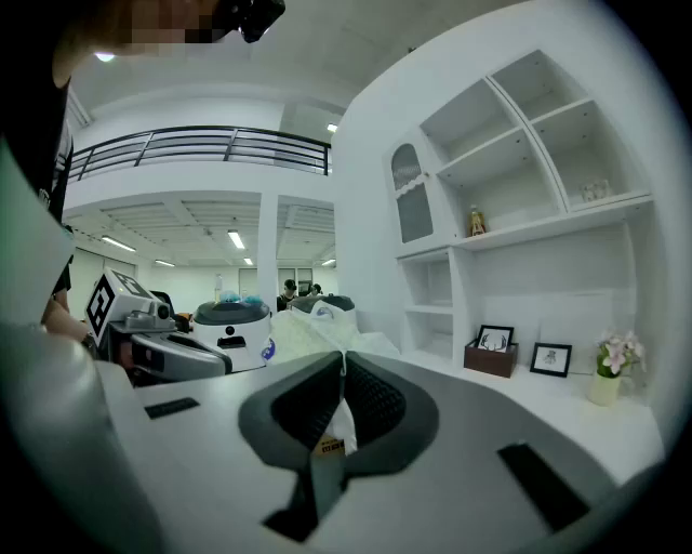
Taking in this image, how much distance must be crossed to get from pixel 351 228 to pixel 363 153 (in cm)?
84.9

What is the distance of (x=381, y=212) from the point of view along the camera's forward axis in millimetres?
1328

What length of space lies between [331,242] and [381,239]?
10.120ft

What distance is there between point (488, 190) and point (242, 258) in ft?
18.204

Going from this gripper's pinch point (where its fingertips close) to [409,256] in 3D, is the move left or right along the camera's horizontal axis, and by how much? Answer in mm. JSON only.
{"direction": "right", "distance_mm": 302}

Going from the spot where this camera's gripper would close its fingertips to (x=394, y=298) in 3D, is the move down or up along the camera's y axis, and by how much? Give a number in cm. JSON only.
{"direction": "down", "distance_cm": 13.0}

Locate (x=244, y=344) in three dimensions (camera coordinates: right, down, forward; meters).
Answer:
(-0.611, 0.423, 0.841)

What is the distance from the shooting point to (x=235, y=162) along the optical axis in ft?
5.367

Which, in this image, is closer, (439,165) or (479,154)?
(479,154)

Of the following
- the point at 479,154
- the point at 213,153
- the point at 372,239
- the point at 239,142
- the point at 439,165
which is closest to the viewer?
the point at 479,154

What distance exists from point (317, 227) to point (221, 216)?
77.10 inches

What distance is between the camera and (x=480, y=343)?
0.561 m

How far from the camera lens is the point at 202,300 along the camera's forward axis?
3.933 meters

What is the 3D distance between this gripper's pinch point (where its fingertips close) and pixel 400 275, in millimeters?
744

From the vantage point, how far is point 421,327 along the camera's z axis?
2.657 feet

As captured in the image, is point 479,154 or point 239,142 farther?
point 239,142

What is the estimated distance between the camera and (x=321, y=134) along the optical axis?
2.422 m

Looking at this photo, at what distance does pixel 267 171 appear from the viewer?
183.0 centimetres

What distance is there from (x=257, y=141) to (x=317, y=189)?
4.489ft

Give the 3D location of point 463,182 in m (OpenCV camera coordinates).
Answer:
(0.537, -0.423, 0.601)

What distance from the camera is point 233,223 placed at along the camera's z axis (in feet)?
9.311

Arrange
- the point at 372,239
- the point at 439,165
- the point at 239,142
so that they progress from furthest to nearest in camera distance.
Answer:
the point at 239,142 → the point at 372,239 → the point at 439,165

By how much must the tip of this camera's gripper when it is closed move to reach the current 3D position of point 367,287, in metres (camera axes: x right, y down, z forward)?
(0.198, 0.073, 1.422)

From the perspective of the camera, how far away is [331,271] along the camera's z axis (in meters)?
4.830

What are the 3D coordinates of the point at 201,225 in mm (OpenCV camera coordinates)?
(-3034, -1011, 2671)

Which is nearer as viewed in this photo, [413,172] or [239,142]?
[413,172]

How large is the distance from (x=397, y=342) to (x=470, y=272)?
76.7 centimetres
